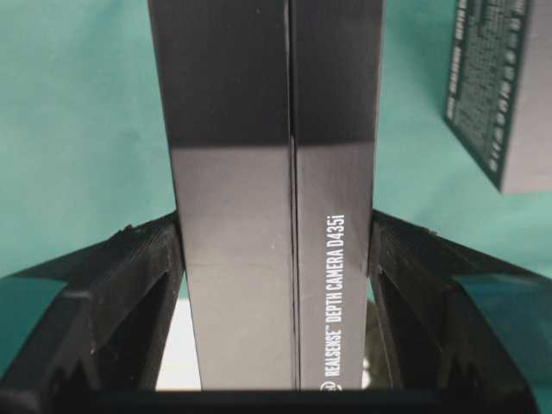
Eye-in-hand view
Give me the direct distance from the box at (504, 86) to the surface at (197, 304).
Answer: about 20 cm
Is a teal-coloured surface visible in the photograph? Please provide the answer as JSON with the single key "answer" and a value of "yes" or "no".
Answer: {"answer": "yes"}
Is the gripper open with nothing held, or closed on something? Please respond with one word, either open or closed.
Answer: Closed
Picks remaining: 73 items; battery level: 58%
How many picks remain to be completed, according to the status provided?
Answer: 73 items
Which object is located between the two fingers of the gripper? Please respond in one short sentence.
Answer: A dark box labelled as a RealSense depth camera is between the two fingers of the gripper.
